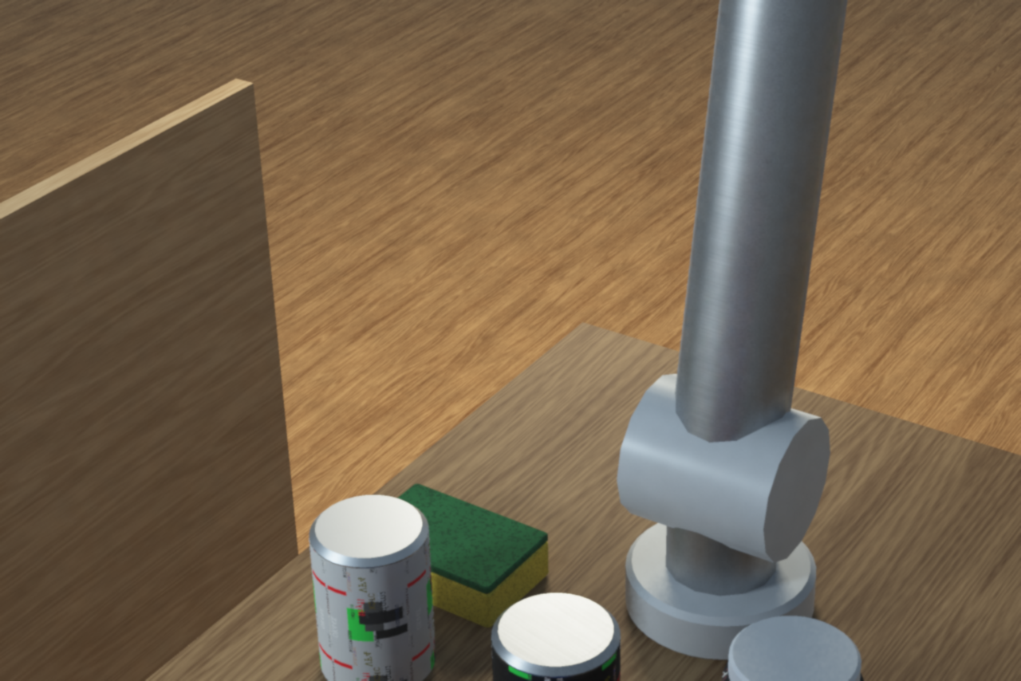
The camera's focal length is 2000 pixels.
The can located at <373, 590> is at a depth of 1.21 m.
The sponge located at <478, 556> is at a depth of 1.33 m.
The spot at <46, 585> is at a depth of 1.72 m.
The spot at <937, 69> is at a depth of 4.11 m.
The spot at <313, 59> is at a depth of 4.23 m.
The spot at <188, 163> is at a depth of 1.73 m.
